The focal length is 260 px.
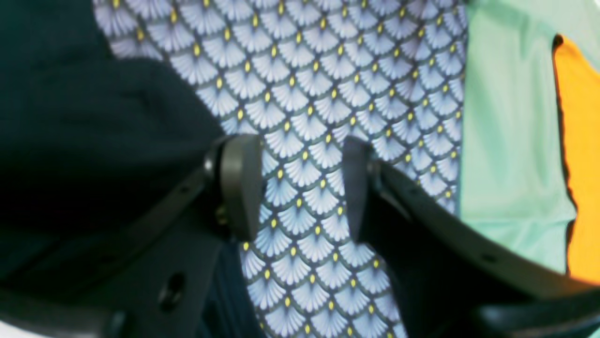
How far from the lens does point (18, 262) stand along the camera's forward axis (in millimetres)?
150

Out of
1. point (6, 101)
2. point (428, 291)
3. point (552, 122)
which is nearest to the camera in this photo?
point (428, 291)

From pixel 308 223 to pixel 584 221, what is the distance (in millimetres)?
388

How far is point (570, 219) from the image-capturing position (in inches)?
12.67

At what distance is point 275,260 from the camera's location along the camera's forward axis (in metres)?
0.204

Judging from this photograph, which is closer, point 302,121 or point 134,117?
point 134,117

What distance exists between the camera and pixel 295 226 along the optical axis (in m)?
0.211

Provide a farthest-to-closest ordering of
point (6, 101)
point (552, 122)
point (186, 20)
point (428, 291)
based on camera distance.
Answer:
point (552, 122)
point (186, 20)
point (6, 101)
point (428, 291)

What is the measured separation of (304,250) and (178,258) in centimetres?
15.2

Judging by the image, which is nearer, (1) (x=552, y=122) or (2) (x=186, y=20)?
(2) (x=186, y=20)

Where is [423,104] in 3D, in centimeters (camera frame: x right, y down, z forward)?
(11.9, -6.3, 24.9)

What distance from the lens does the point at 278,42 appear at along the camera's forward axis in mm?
213

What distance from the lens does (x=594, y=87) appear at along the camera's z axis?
0.360 metres

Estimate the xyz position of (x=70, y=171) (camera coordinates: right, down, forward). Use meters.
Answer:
(-0.132, 0.001, 0.146)

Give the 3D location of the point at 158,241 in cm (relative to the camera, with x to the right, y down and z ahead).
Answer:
(-3.4, 1.7, 6.2)

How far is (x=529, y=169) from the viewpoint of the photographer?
29.9 cm

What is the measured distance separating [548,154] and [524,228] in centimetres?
10.2

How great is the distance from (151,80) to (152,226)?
0.130 metres

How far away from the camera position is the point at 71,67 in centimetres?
16.1

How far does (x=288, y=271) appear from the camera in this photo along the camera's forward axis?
8.17 inches

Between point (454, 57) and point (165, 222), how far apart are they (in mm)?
299

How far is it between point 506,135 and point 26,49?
16.83 inches

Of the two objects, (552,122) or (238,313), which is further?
(552,122)
